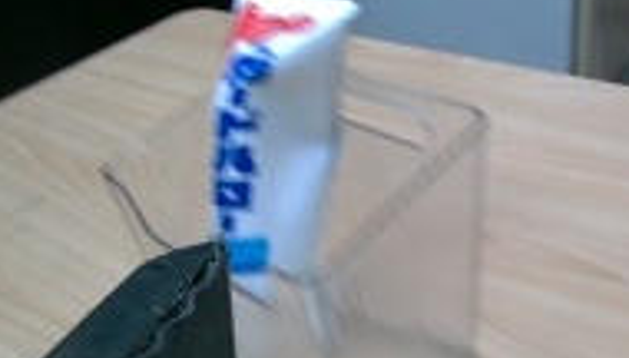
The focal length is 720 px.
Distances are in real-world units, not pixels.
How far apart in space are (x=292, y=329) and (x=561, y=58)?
1415 millimetres

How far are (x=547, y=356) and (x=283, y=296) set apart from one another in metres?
0.139

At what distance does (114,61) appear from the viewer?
636 mm

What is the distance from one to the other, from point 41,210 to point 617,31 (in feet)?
4.884

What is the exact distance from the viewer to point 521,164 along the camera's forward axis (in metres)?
0.414

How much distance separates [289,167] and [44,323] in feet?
0.668

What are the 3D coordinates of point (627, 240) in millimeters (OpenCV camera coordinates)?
(157, 30, 343)

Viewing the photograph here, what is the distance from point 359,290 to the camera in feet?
0.714

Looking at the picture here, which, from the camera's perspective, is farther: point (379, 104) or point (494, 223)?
point (494, 223)

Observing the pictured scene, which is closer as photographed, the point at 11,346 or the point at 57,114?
the point at 11,346

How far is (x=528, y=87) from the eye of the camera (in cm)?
49.0

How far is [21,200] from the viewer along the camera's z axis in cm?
46.9

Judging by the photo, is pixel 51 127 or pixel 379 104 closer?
pixel 379 104

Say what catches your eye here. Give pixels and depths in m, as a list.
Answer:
- box (402, 290): 0.235 m
- tube (276, 140): 0.221 m

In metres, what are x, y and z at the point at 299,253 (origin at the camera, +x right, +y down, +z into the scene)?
(-0.004, 0.024, 0.228)

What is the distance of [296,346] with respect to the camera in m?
0.227

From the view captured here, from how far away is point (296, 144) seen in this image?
8.79 inches

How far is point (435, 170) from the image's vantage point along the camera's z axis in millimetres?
226
